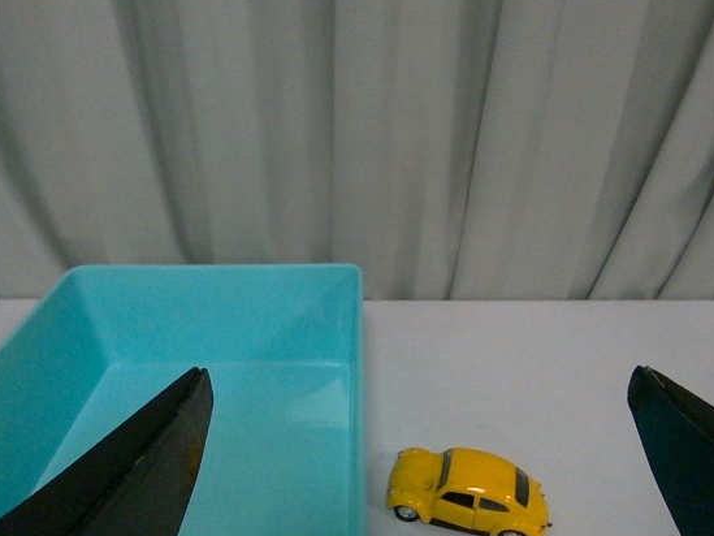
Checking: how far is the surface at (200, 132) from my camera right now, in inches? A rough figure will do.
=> 18
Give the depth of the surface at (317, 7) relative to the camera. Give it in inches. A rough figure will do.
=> 16
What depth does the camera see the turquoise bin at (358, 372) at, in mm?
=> 325
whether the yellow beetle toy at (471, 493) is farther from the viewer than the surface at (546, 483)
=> no
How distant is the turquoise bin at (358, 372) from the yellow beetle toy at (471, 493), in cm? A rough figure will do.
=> 11
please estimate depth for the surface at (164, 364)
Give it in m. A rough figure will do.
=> 0.47
